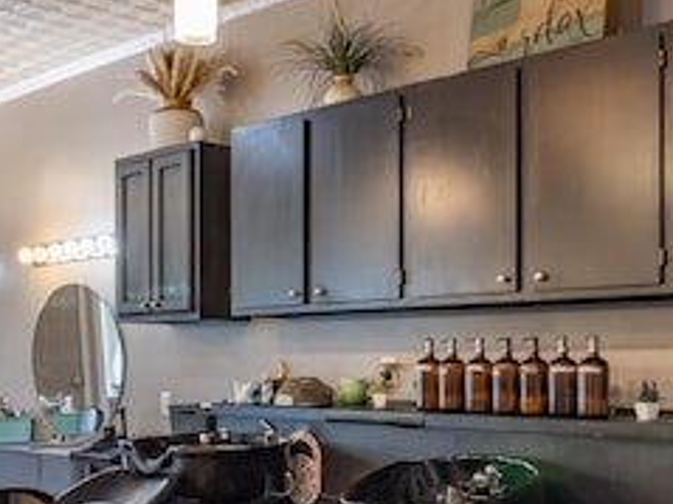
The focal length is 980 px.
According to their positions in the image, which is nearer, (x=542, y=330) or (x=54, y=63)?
(x=542, y=330)

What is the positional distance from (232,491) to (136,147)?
2.51 m

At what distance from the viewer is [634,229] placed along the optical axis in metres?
3.04

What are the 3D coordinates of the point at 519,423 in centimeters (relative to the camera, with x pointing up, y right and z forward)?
(-57, 60, 316)

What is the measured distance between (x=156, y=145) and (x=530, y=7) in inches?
84.1

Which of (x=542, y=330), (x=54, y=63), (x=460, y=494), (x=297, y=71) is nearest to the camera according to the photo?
(x=460, y=494)

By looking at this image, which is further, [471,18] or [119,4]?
[119,4]

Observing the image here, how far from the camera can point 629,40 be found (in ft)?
10.3

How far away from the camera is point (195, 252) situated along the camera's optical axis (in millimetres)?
4636

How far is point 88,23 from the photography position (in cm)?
545

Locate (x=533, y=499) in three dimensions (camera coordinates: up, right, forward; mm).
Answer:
(-756, 603, 2898)

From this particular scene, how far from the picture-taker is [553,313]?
3.55 meters

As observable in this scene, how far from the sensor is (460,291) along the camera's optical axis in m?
3.54

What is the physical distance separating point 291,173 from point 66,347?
2464 millimetres

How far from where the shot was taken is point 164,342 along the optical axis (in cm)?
541

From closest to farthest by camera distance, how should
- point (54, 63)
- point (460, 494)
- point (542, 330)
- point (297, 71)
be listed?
point (460, 494)
point (542, 330)
point (297, 71)
point (54, 63)

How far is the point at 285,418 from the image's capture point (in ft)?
13.3

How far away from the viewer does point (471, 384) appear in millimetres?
3492

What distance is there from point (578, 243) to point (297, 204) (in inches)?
54.3

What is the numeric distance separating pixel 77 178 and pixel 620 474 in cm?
403

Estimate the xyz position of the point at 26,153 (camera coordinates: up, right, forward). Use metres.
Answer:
(0.57, -1.89, 6.43)

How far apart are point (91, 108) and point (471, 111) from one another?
3030 millimetres

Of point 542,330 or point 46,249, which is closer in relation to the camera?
point 542,330
